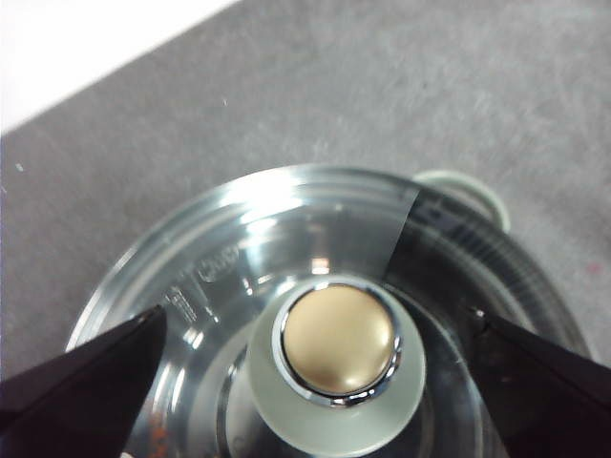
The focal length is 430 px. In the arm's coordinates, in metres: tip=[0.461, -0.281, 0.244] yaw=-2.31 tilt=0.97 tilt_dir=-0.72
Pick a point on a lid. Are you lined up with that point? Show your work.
Lid: at (239, 250)
Where the gripper would land, going straight down: (315, 344)
Error right in the picture ≈ -0.045 m
Error up in the picture ≈ 0.078 m
Picture right, in the arm's axes = (cos(yaw), sin(yaw)) = (cos(-2.31), sin(-2.31)) = (-0.674, -0.739)
Picture up, in the arm's axes = (-sin(yaw), cos(yaw)) = (0.739, -0.674)
Move = error right * picture right + error up * picture up = -0.045 * (-0.674, -0.739) + 0.078 * (0.739, -0.674) = (0.088, -0.019) m
Target = tip + move = (0.461, -0.281) + (0.088, -0.019) = (0.549, -0.300) m
Distance to move = sqrt(0.088^2 + (-0.019)^2) = 0.090 m
Lined up (within 0.02 m)? 0.090 >= 0.02, so no
